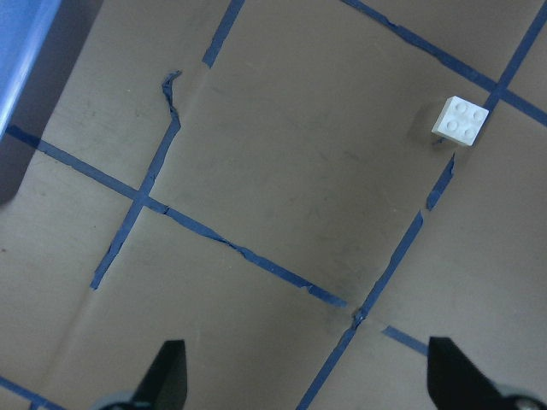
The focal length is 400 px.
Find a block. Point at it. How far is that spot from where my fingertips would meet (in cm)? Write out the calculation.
Where the fingertips would meet: at (305, 350), depth: about 16.0 cm
Block: at (460, 120), depth: about 33.1 cm
Forward = object depth - fingertip depth = 33.1 - 16.0 = 17.1 cm
Right of the fingertips: about 14.1 cm
Down from the fingertips: about -12.9 cm
Total distance = sqrt(forward^2 + right^2 + down^2) = sqrt(17.1^2 + 14.1^2 + (-12.9)^2) = 25.6 cm
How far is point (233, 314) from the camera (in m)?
0.385
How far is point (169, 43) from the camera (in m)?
0.344
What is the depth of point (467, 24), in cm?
33.8
